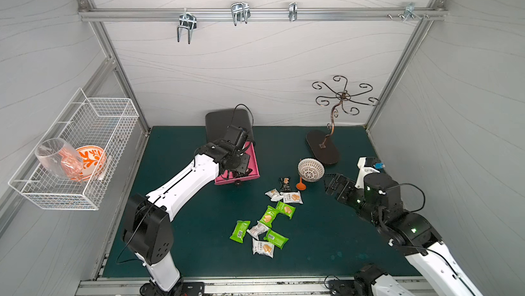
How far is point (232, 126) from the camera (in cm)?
68.6
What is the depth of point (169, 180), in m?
0.52
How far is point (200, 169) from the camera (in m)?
0.56
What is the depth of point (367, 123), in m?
1.26
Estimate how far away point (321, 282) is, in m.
0.79
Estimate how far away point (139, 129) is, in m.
1.24
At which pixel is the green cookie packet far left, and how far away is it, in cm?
(238, 234), 85.6 cm
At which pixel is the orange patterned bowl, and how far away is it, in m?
(94, 158), 0.686 m
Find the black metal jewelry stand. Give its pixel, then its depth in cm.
(327, 154), 111.0 cm
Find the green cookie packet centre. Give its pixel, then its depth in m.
(267, 218), 0.911 m
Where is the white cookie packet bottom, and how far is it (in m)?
(262, 247), 0.827 m
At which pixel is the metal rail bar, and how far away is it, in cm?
(432, 15), 80.8 cm
